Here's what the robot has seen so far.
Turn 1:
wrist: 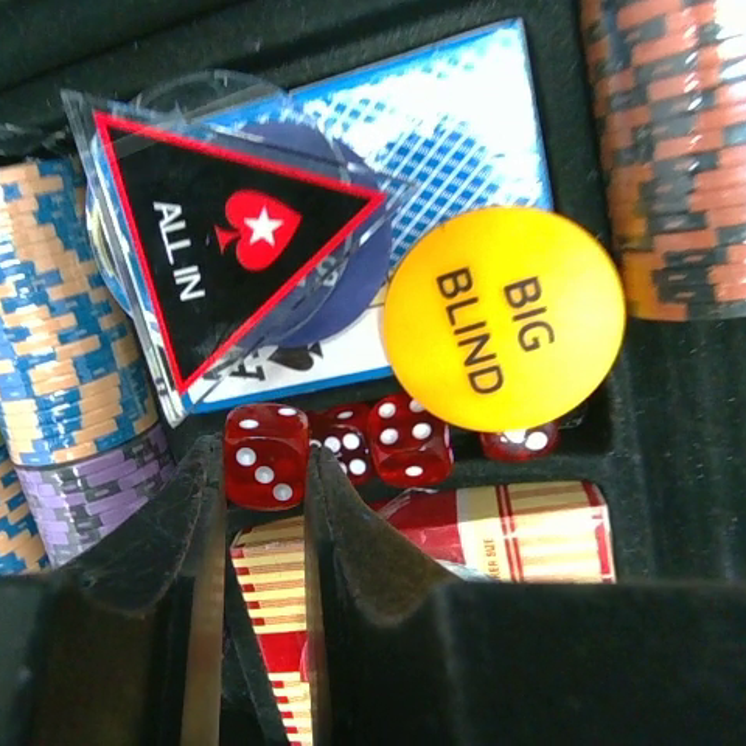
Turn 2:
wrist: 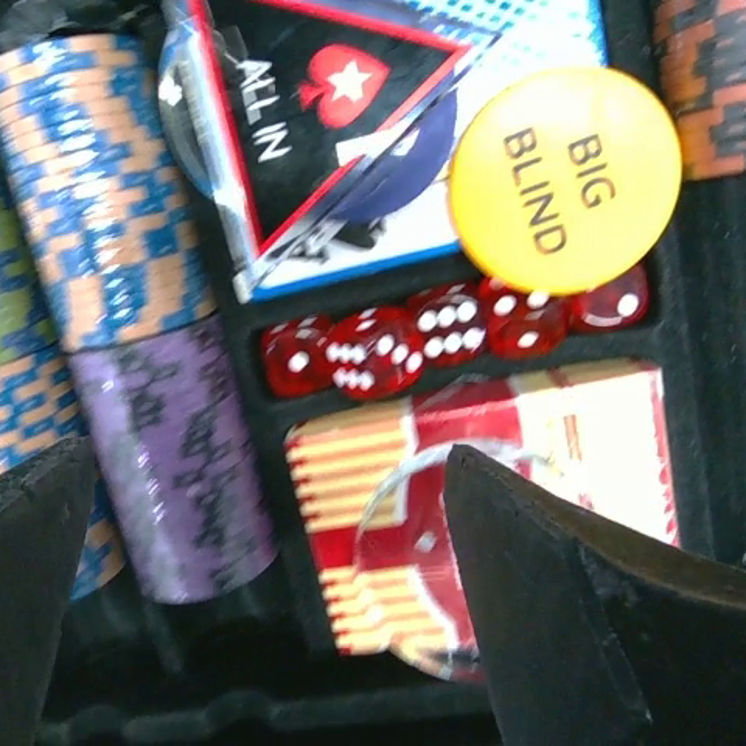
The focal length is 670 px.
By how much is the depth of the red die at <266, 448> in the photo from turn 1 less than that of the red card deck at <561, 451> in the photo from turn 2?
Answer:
2 cm
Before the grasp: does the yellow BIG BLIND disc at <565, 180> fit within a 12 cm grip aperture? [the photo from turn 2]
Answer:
yes
